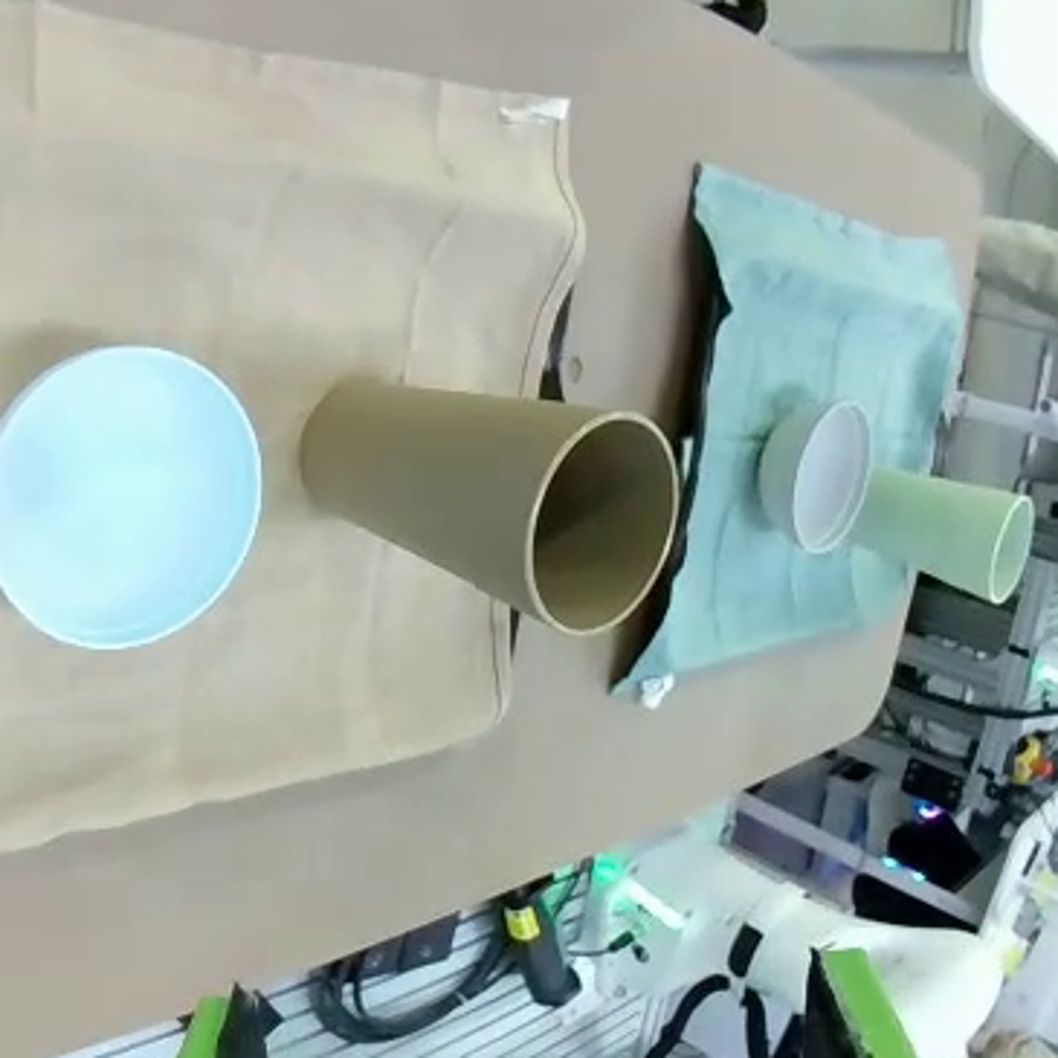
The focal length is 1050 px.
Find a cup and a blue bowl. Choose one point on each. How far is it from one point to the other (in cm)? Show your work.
Cup: pixel (418, 485), depth ~ 39.8 cm
Blue bowl: pixel (123, 465), depth ~ 38.4 cm
Gap in the image plane ~ 11.4 cm
Depth gap = 39.8 - 38.4 = 1.4 cm
Total distance = sqrt(gap in the image plane**2 + depth gap**2) = sqrt(11.4**2 + 1.4**2) = 11.5 cm
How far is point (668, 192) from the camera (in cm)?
60.6
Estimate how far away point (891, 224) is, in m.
0.811
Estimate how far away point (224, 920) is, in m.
0.544
